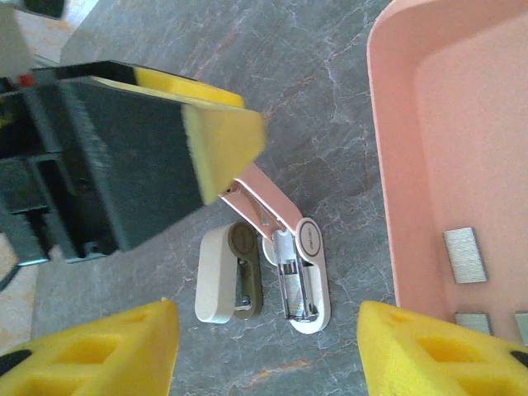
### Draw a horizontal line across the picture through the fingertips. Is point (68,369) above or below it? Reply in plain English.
Point (68,369) appears below the fingertips in the picture.

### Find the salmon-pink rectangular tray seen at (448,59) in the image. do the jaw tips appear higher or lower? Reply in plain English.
In the image, the jaw tips appear lower than the salmon-pink rectangular tray seen at (448,59).

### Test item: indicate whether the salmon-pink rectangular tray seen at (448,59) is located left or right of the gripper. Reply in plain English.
In the photo, the salmon-pink rectangular tray seen at (448,59) is found to the right of the gripper.

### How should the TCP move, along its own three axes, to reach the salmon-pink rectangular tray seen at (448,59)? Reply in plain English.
The hand-frame displacement from the fingertips to the salmon-pink rectangular tray seen at (448,59) is 9.1 cm to the right, 6.3 cm up and 10.7 cm forward.

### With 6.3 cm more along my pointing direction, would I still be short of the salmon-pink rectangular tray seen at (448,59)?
yep

